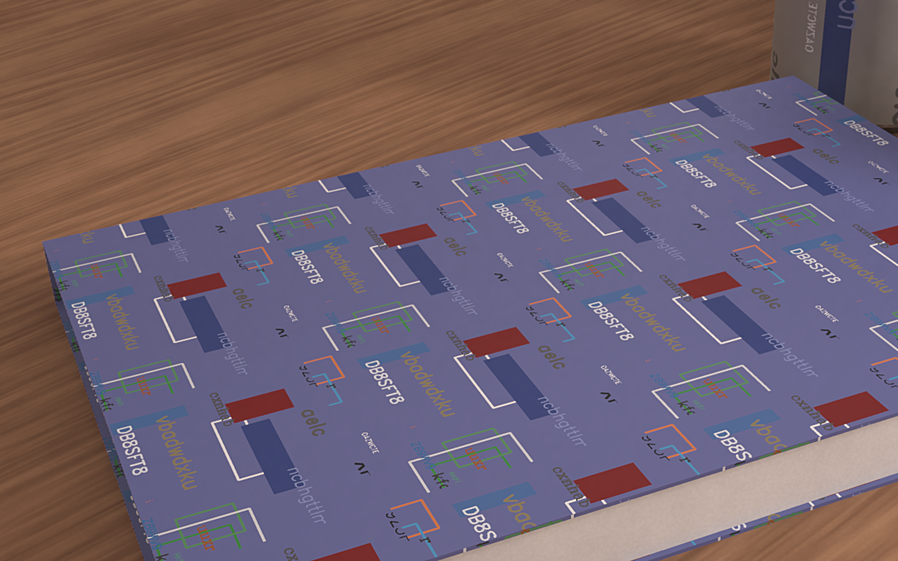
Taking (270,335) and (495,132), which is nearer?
(270,335)

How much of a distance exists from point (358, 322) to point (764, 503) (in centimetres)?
10.4

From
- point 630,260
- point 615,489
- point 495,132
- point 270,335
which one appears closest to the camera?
point 615,489

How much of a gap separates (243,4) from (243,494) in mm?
346

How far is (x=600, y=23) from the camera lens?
1.839 ft

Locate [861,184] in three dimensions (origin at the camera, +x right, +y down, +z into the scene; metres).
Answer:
(0.113, -0.026, 0.394)

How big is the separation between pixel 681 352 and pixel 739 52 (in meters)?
0.230

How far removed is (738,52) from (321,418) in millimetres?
278

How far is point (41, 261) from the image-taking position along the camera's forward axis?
418 millimetres

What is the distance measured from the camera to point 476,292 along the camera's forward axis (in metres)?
0.355

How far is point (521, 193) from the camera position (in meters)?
0.399

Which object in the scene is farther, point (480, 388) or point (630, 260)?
point (630, 260)

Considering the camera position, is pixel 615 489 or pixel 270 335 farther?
pixel 270 335

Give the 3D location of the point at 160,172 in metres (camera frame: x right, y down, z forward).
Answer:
(-0.093, -0.035, 0.465)

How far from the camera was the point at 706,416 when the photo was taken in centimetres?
30.7

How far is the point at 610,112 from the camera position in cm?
48.9

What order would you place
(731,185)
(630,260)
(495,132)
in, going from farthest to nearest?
(495,132) > (731,185) > (630,260)

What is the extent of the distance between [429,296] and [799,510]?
10.3 cm

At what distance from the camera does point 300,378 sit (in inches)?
12.85

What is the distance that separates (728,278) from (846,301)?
0.029 metres

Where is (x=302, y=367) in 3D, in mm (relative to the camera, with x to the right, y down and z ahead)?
(-34, 20, 330)

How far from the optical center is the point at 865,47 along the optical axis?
44.8 centimetres

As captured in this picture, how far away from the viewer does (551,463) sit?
29.6 cm
